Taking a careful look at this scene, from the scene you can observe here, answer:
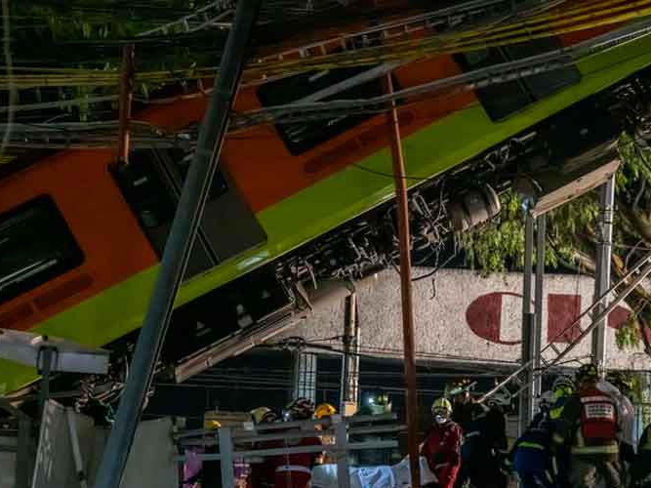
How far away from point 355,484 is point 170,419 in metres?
2.81

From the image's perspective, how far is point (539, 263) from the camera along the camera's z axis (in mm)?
15754

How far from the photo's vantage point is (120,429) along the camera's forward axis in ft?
25.4

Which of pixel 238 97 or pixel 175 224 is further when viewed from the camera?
pixel 238 97

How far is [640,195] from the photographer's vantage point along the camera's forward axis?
2187 centimetres

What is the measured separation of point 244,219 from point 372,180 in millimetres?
927

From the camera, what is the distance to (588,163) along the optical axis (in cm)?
1101

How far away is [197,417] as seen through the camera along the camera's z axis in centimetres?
2758

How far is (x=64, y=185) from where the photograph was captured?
10.6m

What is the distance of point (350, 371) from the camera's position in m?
20.3

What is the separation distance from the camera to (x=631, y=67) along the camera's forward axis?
1023 centimetres

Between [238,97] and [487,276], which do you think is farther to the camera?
[487,276]

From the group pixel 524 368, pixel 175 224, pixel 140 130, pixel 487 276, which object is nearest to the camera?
pixel 175 224

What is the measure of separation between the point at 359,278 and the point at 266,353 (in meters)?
16.4

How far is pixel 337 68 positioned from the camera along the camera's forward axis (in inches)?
391

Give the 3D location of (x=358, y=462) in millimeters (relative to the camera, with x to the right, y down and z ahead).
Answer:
(495, 3256, 22465)

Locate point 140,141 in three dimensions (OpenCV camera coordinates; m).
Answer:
(-1.24, -0.69, 10.06)

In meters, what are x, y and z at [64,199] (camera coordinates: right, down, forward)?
(-1.82, -0.31, 10.56)

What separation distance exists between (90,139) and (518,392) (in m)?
7.25

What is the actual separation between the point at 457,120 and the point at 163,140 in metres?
2.01

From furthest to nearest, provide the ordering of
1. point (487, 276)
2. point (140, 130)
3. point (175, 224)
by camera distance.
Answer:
point (487, 276)
point (140, 130)
point (175, 224)

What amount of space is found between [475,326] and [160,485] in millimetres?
12948

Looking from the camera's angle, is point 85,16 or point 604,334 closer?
point 85,16
